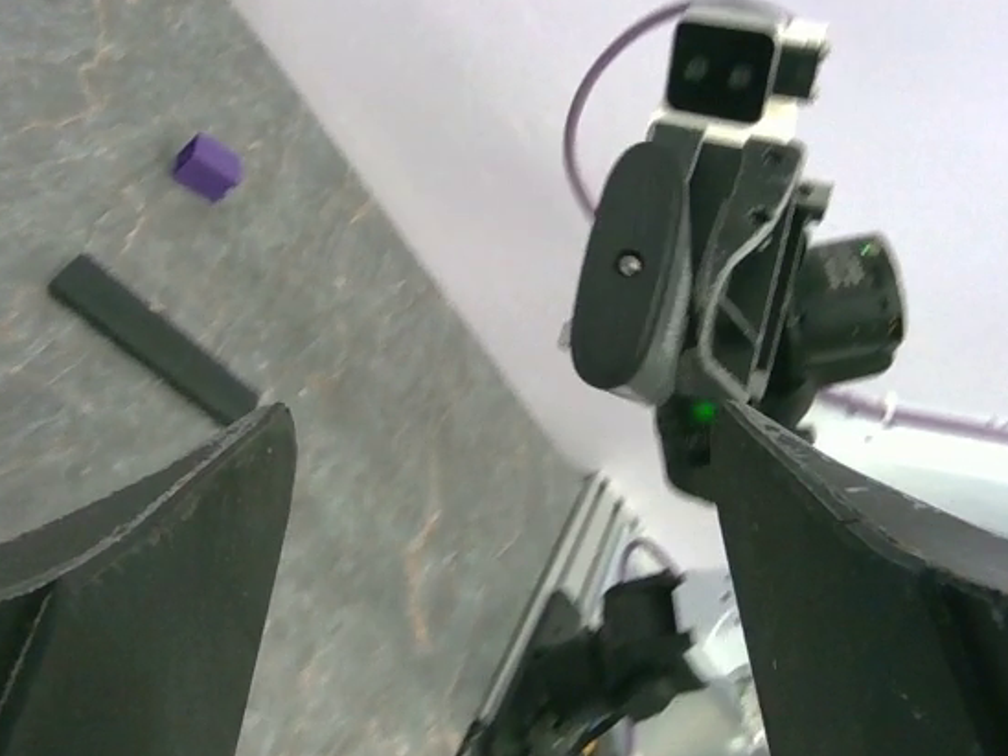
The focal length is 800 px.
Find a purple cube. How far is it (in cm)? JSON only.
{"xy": [208, 170], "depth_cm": 62.1}
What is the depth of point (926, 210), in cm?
73.4
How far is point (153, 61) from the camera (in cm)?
67.9
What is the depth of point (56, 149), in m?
0.547
